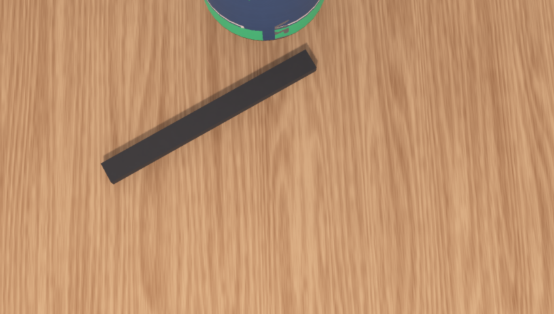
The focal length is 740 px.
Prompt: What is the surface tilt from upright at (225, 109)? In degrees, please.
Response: about 90°

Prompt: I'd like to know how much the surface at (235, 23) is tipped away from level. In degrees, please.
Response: about 90°

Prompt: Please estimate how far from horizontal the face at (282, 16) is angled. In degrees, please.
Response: about 90°

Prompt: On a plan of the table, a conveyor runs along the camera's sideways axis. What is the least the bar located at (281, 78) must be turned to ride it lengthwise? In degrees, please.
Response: about 30°

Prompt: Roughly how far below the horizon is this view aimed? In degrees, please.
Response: about 80°

